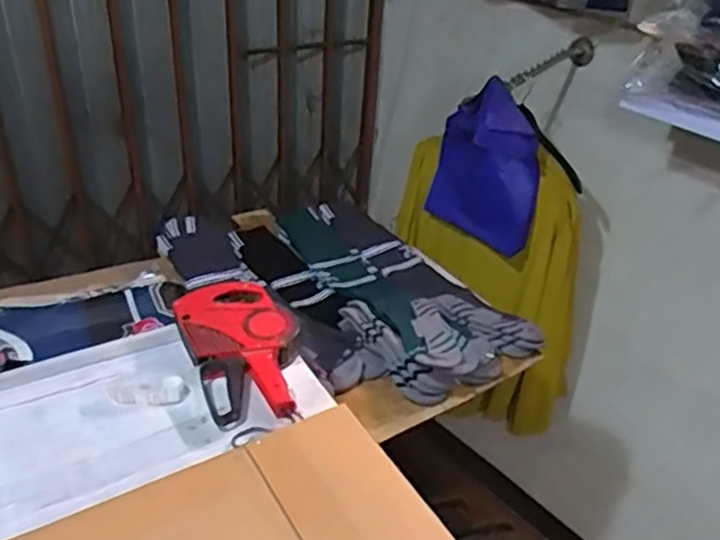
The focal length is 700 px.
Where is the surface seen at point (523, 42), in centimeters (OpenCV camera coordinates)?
(41.3, -57.5, 175.3)

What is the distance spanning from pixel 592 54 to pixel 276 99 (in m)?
1.027

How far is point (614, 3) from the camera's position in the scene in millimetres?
1268

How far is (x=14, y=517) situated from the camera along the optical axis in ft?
2.296

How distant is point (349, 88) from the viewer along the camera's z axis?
7.546 feet

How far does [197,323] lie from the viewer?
897mm

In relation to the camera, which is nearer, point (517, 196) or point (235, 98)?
point (517, 196)

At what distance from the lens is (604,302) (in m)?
1.675

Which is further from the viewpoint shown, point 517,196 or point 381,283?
point 517,196

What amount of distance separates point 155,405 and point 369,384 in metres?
0.329

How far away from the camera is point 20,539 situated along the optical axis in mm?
676

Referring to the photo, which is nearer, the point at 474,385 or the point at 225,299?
the point at 225,299

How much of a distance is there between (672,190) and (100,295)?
117.0cm

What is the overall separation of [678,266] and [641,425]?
0.377 m

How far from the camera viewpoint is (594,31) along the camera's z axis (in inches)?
62.40

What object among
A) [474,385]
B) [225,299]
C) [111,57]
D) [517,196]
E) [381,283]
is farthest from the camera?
[111,57]

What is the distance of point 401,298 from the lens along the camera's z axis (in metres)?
1.153

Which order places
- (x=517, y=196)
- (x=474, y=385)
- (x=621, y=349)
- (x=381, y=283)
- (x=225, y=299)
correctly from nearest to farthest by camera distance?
(x=225, y=299) → (x=474, y=385) → (x=381, y=283) → (x=517, y=196) → (x=621, y=349)

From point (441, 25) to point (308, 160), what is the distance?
653 mm

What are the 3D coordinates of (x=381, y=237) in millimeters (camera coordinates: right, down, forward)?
(42, -64, 1390)

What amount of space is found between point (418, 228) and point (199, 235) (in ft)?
1.948

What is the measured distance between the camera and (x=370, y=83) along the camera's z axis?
2.302 metres

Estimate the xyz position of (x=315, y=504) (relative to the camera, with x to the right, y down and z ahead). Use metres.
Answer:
(-0.043, 0.233, 0.701)
